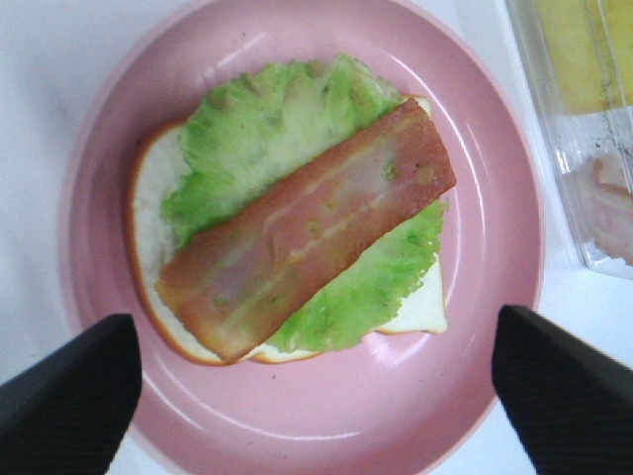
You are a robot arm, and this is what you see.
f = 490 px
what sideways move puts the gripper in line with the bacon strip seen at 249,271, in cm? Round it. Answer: left 2 cm
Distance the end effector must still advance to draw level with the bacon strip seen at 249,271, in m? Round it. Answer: 0.06 m
